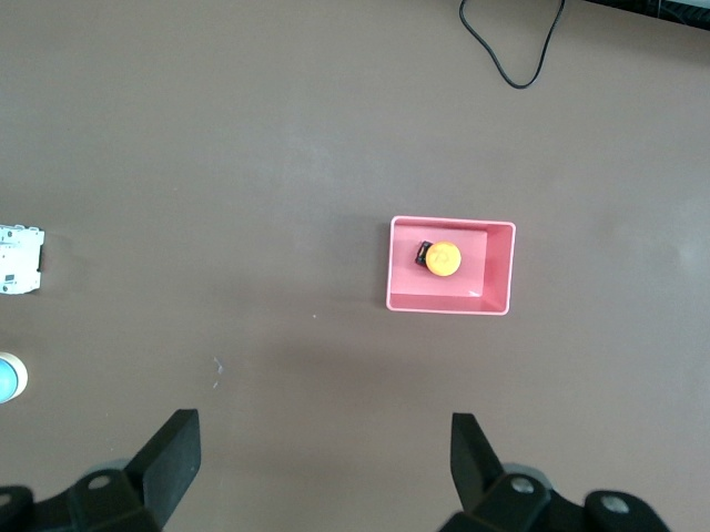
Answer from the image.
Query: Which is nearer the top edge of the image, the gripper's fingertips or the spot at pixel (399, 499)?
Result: The gripper's fingertips are closer to the top edge than the spot at pixel (399, 499).
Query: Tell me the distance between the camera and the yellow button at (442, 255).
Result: I'd say 0.481 meters.
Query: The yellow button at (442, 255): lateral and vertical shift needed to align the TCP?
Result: Slide 0.108 meters right and 0.036 meters up.
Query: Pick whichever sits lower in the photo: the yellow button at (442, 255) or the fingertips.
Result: In the photo, the fingertips appear lower than the yellow button at (442, 255).
